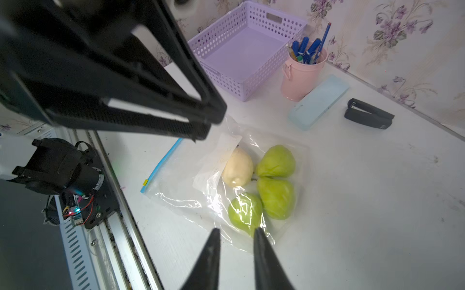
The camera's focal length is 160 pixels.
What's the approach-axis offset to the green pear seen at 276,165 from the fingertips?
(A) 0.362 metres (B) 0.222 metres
(B)
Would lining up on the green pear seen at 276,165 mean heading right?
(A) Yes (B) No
(A)
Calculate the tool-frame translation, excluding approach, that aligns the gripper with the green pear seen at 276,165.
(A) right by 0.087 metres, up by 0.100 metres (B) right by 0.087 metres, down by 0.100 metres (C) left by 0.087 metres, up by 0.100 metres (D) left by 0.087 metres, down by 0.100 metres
(B)
